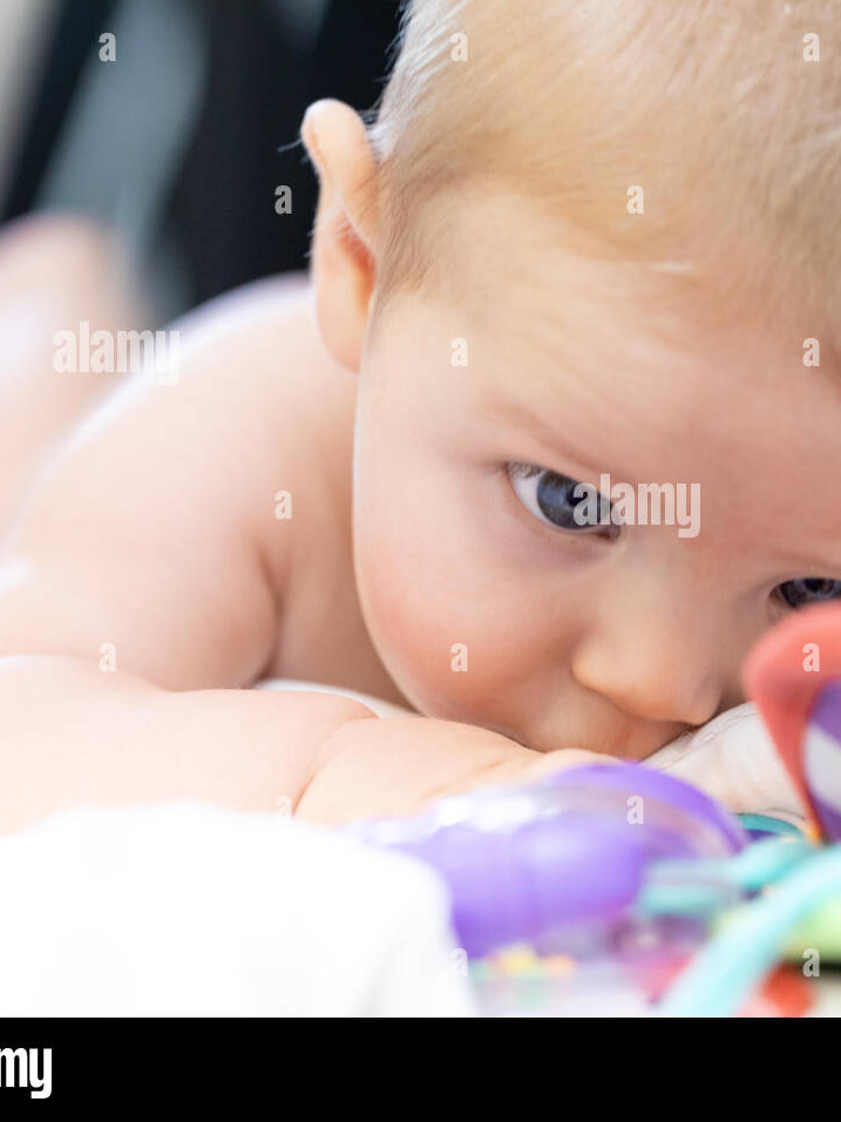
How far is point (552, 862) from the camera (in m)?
0.614
